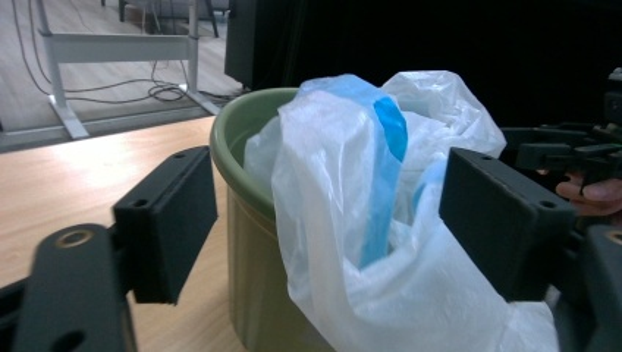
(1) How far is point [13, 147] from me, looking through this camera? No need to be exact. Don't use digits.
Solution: One hundred thirty-five centimetres
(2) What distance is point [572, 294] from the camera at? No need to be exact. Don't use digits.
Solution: Seven centimetres
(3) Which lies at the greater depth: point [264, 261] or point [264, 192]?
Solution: Point [264, 261]
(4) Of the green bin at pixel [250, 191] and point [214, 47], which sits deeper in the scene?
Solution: Point [214, 47]
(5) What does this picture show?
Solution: A green bin with white and blue plastic bags hanging over its rim stands on a wooden surface, with black gripper fingers on either side.
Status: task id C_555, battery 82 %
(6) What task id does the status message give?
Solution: C_555
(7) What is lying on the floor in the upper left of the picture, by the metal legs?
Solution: It is a dark cable, partly coiled.
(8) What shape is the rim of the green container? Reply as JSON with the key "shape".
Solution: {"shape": "round"}
